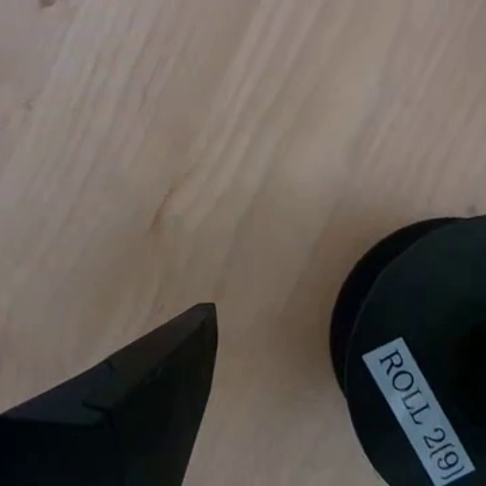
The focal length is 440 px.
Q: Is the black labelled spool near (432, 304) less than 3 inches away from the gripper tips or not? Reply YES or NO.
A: YES
